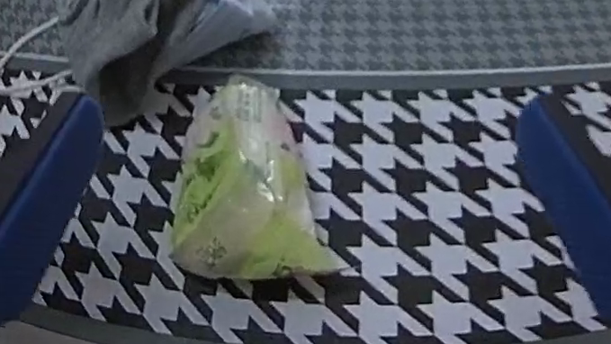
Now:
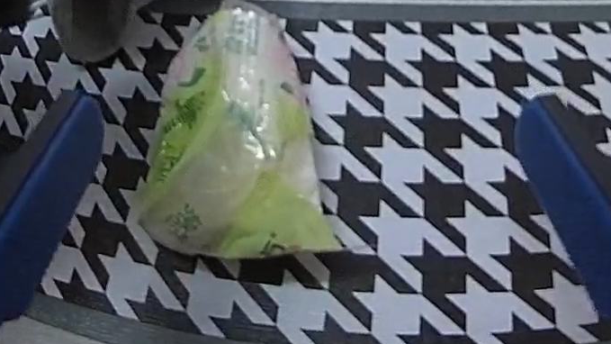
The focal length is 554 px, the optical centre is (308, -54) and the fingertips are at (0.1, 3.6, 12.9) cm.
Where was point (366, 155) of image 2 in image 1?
[349, 199]
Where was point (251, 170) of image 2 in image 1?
[266, 210]
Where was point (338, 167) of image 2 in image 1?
[328, 208]
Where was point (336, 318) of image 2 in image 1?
[331, 325]
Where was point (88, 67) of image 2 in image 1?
[113, 130]
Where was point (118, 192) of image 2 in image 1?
[147, 233]
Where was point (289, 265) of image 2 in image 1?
[292, 285]
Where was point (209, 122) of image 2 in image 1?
[229, 175]
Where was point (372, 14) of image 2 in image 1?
[351, 84]
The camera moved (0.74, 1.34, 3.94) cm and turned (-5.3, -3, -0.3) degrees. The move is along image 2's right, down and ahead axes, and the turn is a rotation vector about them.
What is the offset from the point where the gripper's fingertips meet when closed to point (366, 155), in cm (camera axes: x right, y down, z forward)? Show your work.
Same point in image 1: (349, 199)
Lens distortion: too large to triangulate
Depth ~ 15.0 cm
Right of the camera ~ 1.7 cm
Down from the camera ~ 6.0 cm
Offset = (right, down, depth) - fingertips = (1.7, 6.0, 15.0) - (0.1, 3.6, 12.9) = (1.6, 2.4, 2.1) cm
Would the fingertips close on that exact spot? no
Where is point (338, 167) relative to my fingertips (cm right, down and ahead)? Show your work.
Same point in image 1: (328, 208)
Lens distortion: too large to triangulate
Depth ~ 14.8 cm
Right of the camera ~ 0.9 cm
Down from the camera ~ 6.3 cm
Offset = (right, down, depth) - fingertips = (0.9, 6.3, 14.8) - (0.1, 3.6, 12.9) = (0.8, 2.7, 1.9) cm
Would the fingertips close on that exact spot? no
